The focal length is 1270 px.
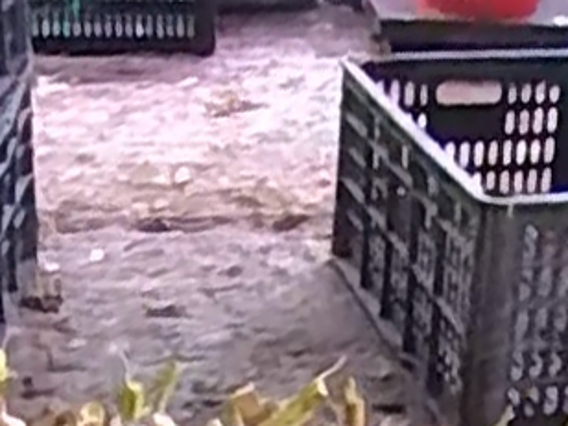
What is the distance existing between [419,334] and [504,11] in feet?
5.601

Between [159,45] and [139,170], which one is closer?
[139,170]

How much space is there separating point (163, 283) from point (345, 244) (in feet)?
0.690

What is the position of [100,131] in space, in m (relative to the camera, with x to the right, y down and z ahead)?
(-0.295, -0.131, 2.051)

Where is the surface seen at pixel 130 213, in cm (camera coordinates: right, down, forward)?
(-19.9, 0.0, 164.9)

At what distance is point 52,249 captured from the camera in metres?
1.491

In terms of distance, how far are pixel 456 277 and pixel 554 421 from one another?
150 millimetres

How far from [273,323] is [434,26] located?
1504mm

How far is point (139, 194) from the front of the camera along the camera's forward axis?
5.678 feet

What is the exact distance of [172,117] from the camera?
223.4cm

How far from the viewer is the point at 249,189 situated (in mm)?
1757

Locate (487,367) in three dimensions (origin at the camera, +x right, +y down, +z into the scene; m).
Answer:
(0.168, 0.128, 1.051)

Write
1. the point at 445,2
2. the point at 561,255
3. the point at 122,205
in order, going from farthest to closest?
the point at 445,2 → the point at 122,205 → the point at 561,255

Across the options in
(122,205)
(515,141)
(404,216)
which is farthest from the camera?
(122,205)

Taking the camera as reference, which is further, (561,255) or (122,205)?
(122,205)

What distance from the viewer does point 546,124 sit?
1506 mm

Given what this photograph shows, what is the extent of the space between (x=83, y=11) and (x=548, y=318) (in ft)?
6.037

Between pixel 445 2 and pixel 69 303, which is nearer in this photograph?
pixel 69 303

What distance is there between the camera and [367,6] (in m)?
2.874

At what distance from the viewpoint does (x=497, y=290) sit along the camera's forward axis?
3.407 feet

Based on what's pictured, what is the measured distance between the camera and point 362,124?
136.8 centimetres

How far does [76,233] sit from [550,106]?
1.936 feet

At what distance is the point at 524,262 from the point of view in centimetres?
101.6
